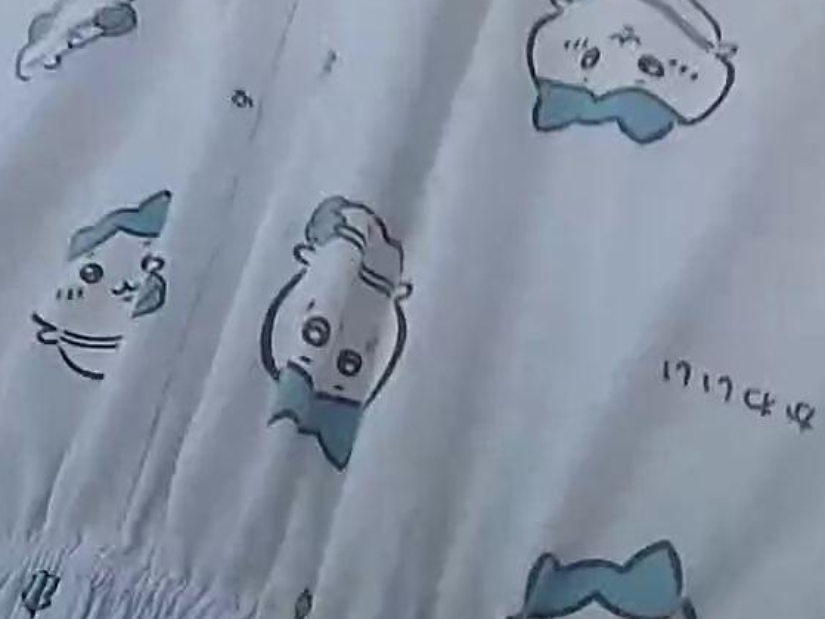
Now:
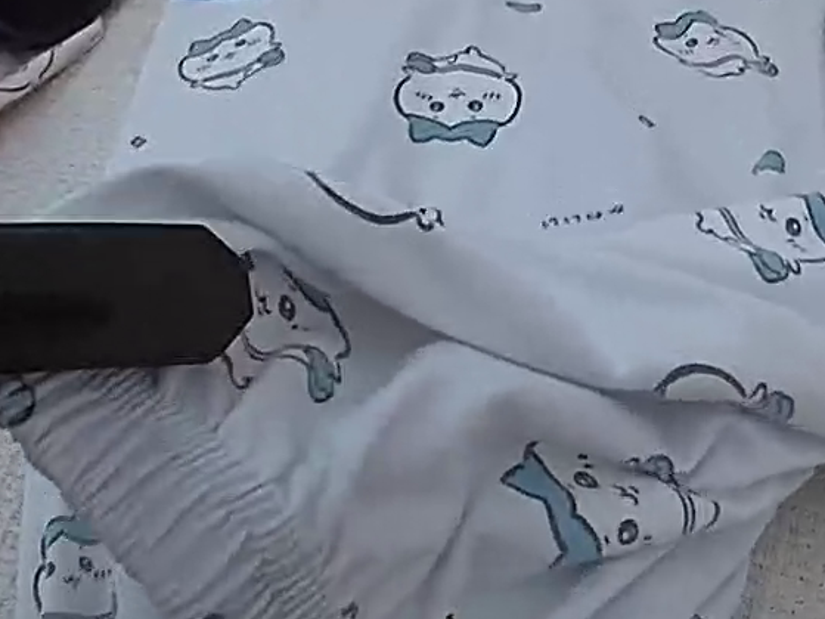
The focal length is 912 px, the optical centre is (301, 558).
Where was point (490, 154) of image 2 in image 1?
out of view
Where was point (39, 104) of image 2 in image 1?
out of view
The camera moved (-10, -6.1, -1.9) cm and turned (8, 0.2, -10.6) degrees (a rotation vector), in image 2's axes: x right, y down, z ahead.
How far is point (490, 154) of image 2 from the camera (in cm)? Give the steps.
Same point in image 1: out of view, so can't triangulate
Depth by eye ≈ 25.1 cm
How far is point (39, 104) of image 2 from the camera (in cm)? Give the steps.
Same point in image 1: out of view, so can't triangulate
Depth by eye ≈ 33.2 cm
